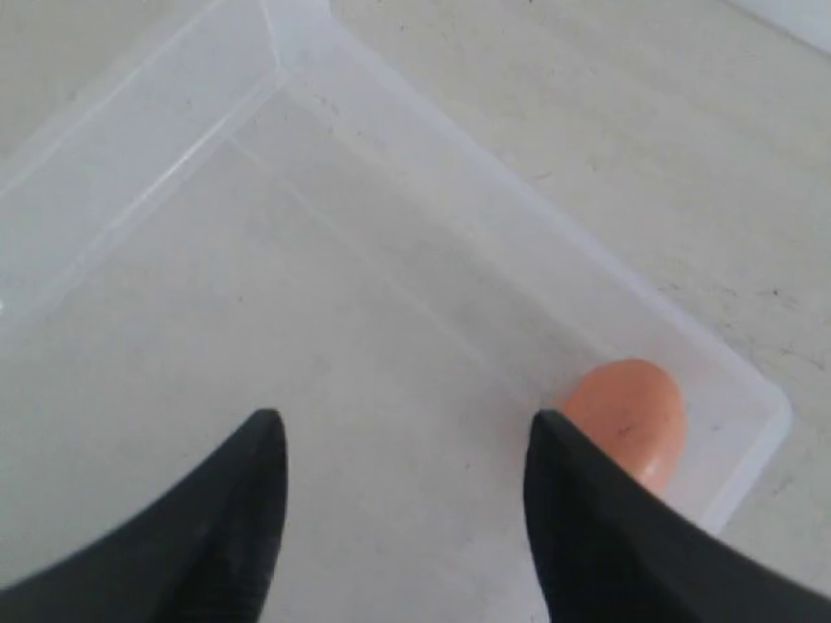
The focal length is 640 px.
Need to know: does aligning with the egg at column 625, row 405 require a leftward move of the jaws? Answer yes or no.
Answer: no
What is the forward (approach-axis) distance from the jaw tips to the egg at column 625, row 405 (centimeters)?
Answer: 8.0
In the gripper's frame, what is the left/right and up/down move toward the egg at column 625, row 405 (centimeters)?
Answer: right 7.0, down 3.8
